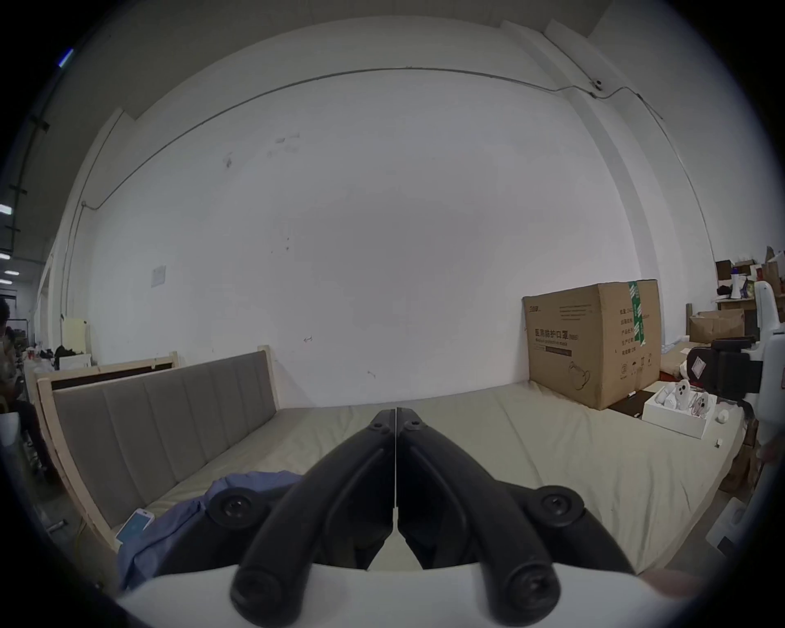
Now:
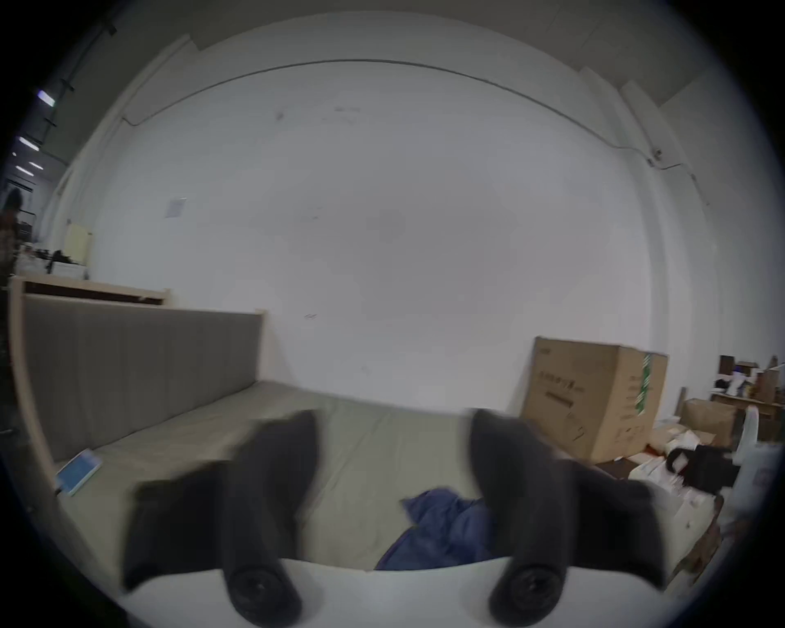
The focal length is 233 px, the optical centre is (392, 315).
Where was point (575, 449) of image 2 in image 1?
[584, 396]
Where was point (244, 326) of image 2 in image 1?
[251, 364]
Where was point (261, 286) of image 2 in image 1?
[255, 325]
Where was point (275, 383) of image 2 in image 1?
[293, 408]
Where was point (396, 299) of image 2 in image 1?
[379, 301]
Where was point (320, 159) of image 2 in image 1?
[275, 193]
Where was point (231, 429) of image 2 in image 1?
[261, 458]
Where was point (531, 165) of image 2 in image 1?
[474, 137]
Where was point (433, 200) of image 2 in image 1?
[388, 199]
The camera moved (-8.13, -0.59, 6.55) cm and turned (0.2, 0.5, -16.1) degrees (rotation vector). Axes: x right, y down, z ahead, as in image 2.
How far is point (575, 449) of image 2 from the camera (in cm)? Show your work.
Same point in image 1: (584, 396)
Lens distortion: too large to triangulate
Estimated depth: about 69.3 cm
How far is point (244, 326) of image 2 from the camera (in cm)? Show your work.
Same point in image 1: (251, 364)
Lens distortion: too large to triangulate
Estimated depth: about 90.9 cm
